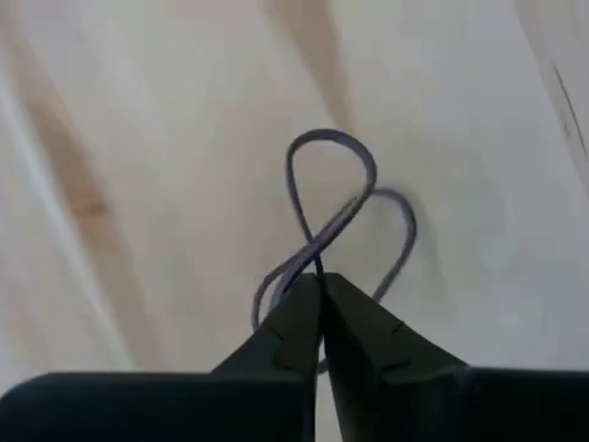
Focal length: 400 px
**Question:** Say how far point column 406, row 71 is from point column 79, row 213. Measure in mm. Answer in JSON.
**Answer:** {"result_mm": 125}

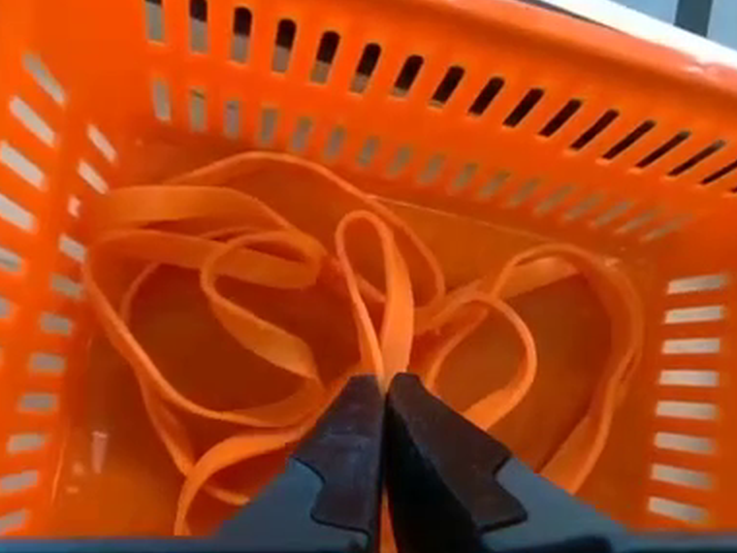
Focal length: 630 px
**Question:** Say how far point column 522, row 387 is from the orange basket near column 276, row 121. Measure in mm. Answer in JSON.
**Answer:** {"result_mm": 75}

